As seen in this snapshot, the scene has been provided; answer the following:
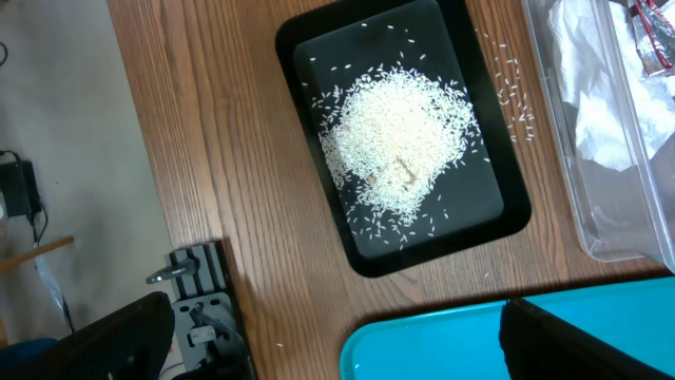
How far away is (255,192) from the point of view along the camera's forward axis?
1.262 feet

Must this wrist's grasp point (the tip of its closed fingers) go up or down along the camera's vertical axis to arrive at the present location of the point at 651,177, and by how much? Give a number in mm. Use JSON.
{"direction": "up", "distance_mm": 44}

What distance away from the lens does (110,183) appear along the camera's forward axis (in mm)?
1279

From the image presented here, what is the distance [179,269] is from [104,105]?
120.5 centimetres

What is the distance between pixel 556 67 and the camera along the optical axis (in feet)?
1.131

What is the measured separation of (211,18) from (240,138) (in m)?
0.137

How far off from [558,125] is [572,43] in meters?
0.078

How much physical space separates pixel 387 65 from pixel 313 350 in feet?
1.073

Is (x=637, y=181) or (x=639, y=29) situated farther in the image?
(x=639, y=29)

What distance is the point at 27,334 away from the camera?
4.357 ft

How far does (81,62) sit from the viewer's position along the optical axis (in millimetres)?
1262

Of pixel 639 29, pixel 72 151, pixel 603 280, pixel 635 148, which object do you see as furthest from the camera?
pixel 72 151

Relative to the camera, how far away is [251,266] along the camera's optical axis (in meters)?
0.389

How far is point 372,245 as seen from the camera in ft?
1.245

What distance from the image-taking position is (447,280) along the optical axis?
0.377 metres

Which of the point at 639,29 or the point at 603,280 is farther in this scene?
the point at 603,280

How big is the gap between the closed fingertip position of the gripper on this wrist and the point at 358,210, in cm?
28.3

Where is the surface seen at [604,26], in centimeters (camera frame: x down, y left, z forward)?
(-14.1, -22.9, 29.2)

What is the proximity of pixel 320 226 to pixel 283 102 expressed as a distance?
14.2 centimetres

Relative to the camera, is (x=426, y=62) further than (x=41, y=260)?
No

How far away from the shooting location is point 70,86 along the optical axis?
1271 millimetres

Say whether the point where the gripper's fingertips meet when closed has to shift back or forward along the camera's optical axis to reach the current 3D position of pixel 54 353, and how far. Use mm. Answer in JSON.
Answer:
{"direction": "back", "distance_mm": 34}

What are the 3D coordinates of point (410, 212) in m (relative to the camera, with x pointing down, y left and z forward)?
(0.024, -0.078, 0.373)

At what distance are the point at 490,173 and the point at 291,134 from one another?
0.720 feet

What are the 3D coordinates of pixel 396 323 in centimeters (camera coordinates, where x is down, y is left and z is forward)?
(14.6, -6.3, 37.6)

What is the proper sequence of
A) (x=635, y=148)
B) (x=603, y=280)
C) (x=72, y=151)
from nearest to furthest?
(x=635, y=148) → (x=603, y=280) → (x=72, y=151)

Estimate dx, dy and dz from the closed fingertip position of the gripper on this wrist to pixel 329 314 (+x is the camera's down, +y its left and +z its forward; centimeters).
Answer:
(10.5, 0.9, 29.1)
